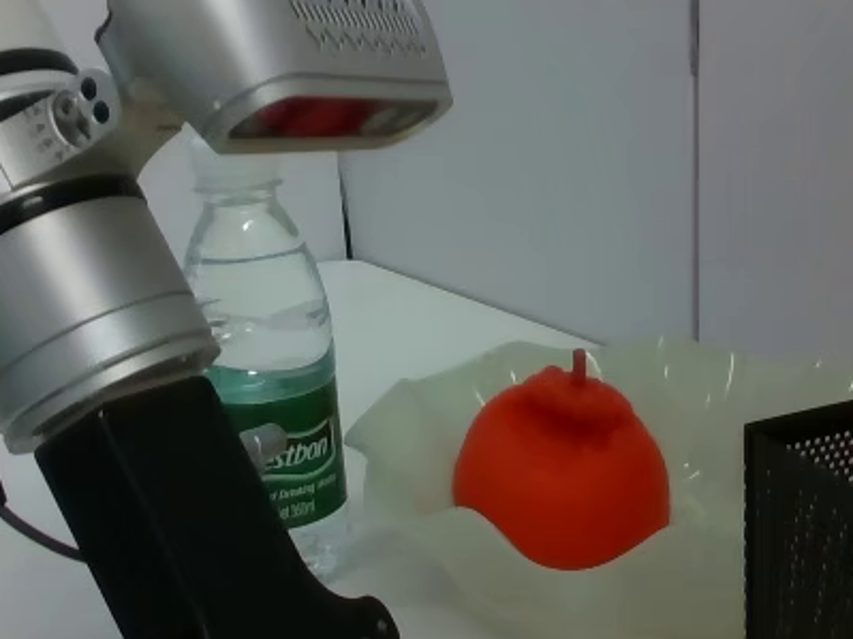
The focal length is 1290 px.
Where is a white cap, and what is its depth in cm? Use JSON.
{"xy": [219, 174], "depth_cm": 47.5}
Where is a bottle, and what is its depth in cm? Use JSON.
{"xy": [249, 259], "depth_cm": 48.4}
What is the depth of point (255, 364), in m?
0.484
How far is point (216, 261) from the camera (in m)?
0.486
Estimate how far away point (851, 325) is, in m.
0.606
